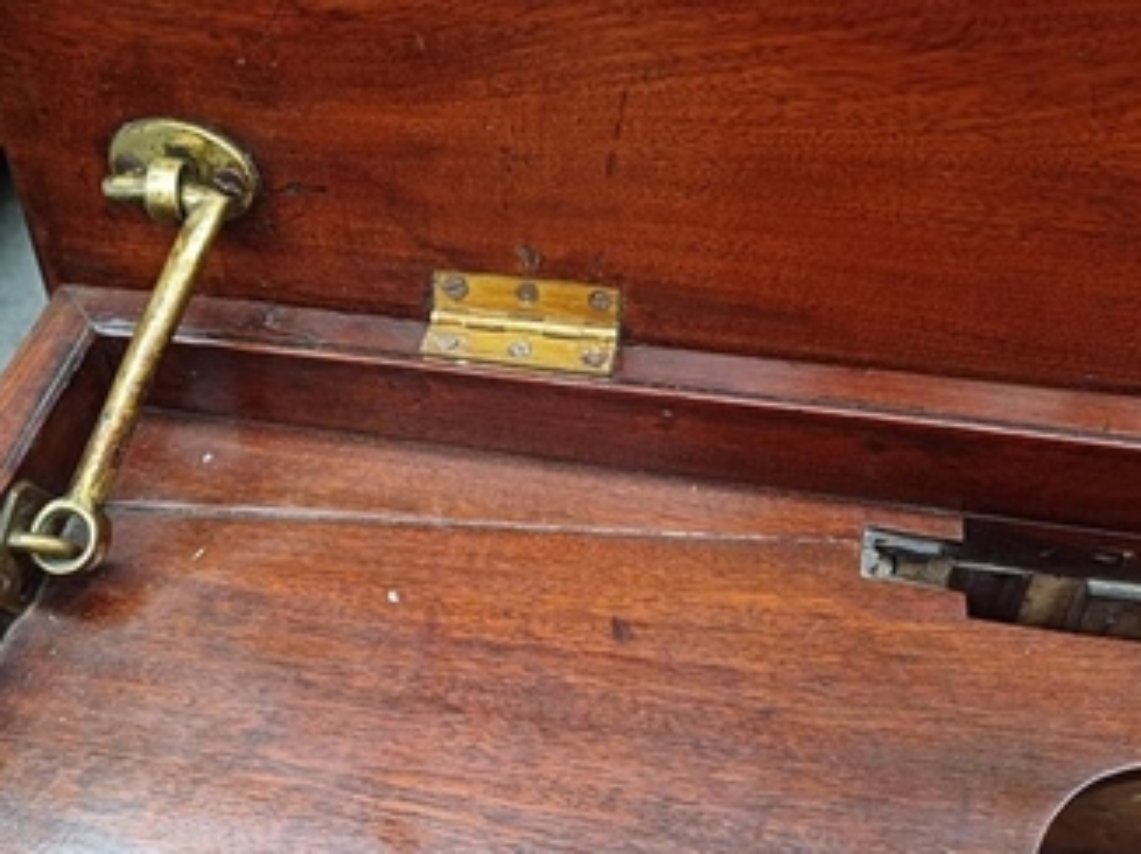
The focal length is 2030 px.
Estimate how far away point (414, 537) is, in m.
0.593
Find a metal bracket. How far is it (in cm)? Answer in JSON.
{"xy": [523, 323], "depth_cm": 59.1}
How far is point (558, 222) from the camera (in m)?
0.568
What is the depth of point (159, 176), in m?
0.569
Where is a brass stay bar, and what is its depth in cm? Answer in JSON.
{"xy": [201, 215], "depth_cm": 56.8}
